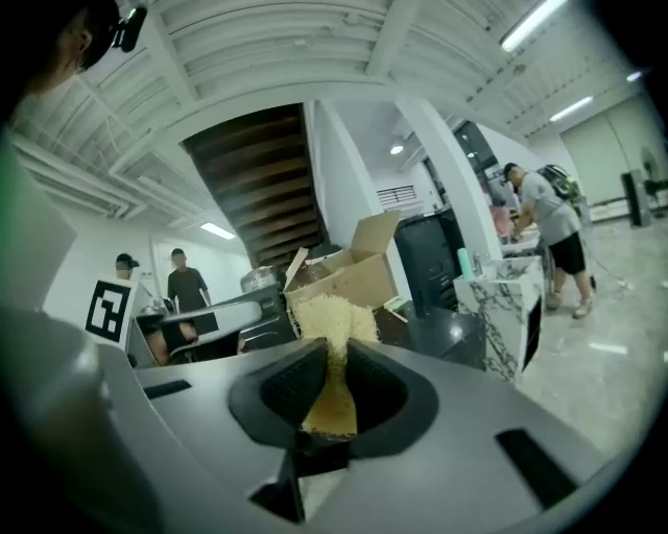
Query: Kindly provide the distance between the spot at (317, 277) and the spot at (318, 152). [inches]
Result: 57.8 in
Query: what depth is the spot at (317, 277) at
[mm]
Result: 1048 mm
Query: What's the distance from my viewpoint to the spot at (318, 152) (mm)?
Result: 1585 mm
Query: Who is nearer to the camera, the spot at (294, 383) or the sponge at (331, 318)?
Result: The spot at (294, 383)
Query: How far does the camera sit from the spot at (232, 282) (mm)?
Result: 3117 mm
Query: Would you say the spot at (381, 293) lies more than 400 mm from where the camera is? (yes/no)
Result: Yes
